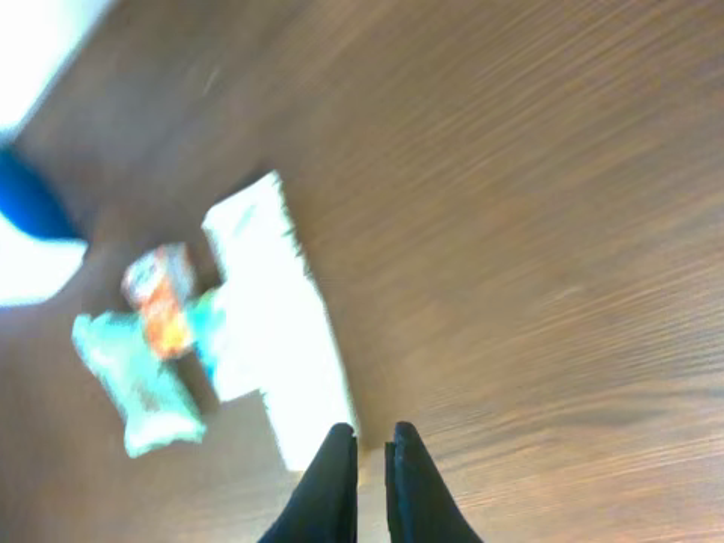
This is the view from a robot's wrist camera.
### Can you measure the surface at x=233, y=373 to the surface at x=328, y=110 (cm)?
Estimated: 20 cm.

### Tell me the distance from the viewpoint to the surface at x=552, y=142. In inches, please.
10 in from the camera.

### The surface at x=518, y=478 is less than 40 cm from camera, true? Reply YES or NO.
YES

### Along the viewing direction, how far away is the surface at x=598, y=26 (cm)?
Close to 24 cm.

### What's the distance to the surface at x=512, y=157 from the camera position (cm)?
I'd estimate 27 cm.

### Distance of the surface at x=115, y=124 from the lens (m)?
Somewhere near 0.41 m.

